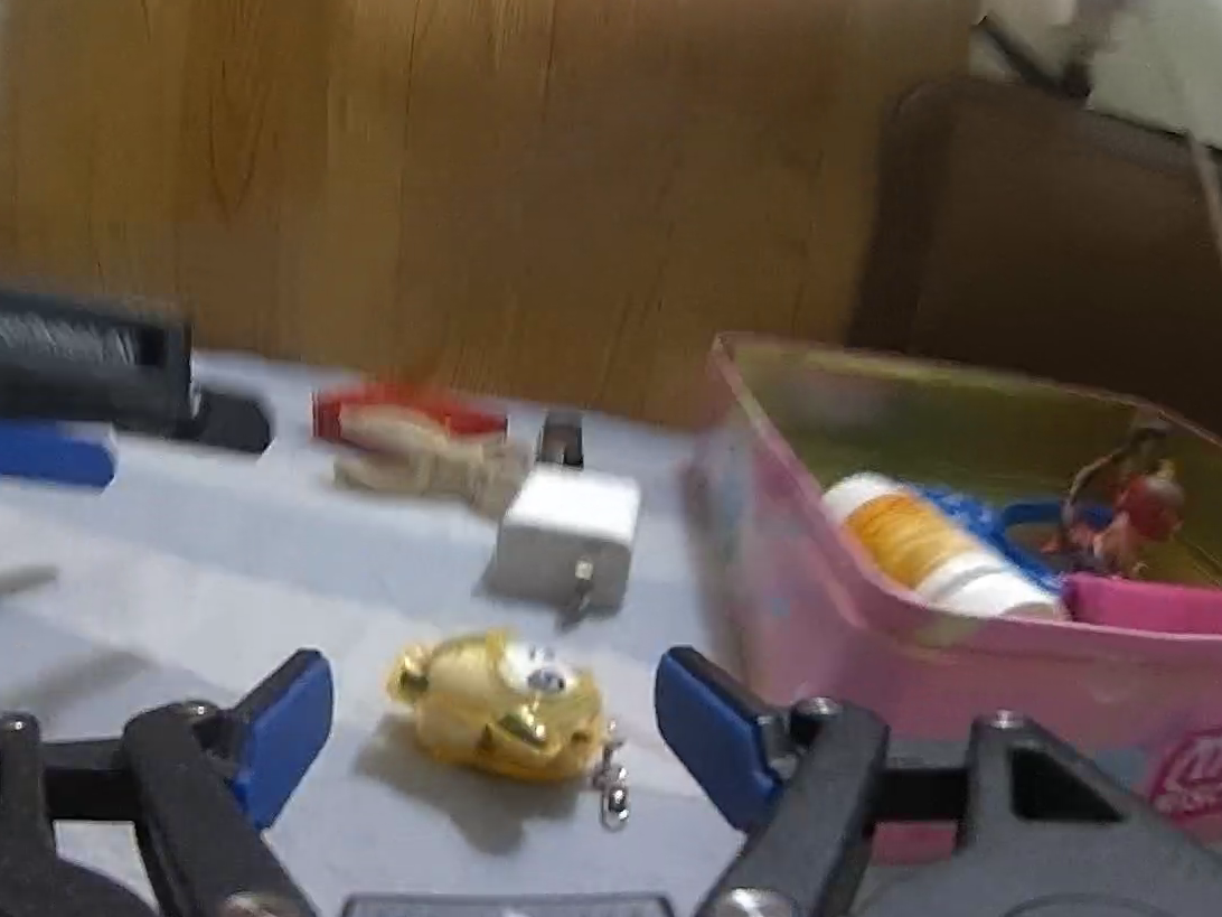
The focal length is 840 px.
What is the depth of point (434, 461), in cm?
36.2
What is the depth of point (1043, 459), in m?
0.43
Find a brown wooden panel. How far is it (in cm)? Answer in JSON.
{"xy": [487, 95], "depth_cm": 48.7}
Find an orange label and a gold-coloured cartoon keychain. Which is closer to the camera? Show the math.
Orange label: at (934, 549), depth ≈ 23.6 cm
Gold-coloured cartoon keychain: at (504, 705), depth ≈ 19.1 cm
Compare the depths: 19.1 < 23.6
Answer: gold-coloured cartoon keychain
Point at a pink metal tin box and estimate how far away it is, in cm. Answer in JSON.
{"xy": [1046, 689], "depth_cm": 15.6}
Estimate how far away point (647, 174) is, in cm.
49.3
